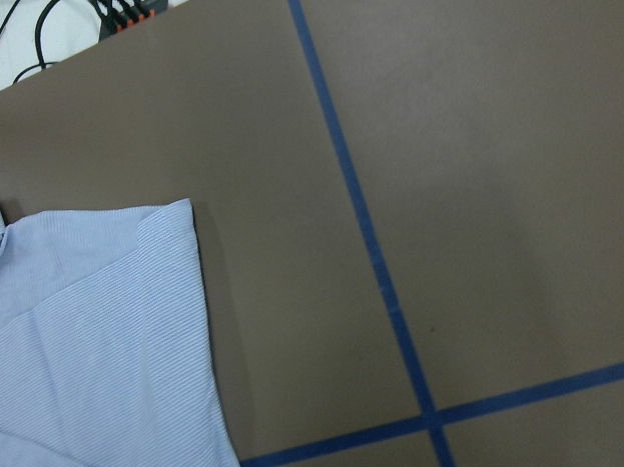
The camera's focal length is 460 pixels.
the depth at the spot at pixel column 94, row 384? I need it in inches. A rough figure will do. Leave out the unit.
15
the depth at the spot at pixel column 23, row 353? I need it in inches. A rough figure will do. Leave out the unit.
16
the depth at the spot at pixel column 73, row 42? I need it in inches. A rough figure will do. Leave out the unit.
23
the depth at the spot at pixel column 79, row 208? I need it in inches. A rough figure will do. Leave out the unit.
16
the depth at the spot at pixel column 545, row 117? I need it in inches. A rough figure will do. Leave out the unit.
13
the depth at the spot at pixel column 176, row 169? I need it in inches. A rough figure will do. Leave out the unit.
16
